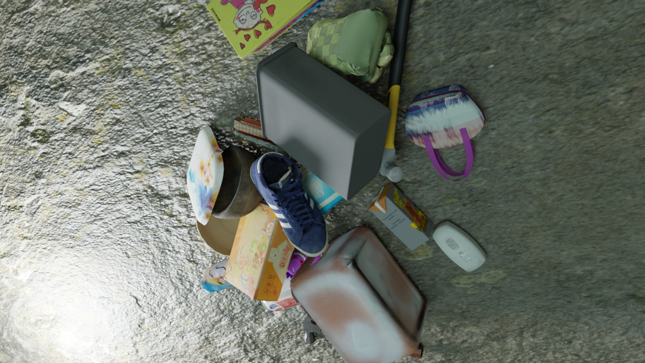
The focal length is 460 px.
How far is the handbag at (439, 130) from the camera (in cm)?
83.8
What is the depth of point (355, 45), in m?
0.759
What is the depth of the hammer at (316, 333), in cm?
112.6
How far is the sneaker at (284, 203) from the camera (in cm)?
89.4
